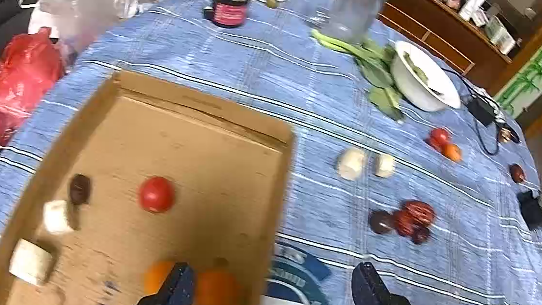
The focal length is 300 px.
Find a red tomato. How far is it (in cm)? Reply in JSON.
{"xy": [156, 193], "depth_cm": 22.6}
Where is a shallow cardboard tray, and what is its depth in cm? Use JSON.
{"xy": [198, 105], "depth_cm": 28.7}
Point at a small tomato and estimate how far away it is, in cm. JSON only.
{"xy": [439, 138], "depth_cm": 40.7}
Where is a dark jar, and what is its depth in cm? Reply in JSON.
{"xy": [230, 4], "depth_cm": 37.1}
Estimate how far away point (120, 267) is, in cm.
21.1
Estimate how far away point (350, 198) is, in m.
0.318
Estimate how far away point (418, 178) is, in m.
0.358
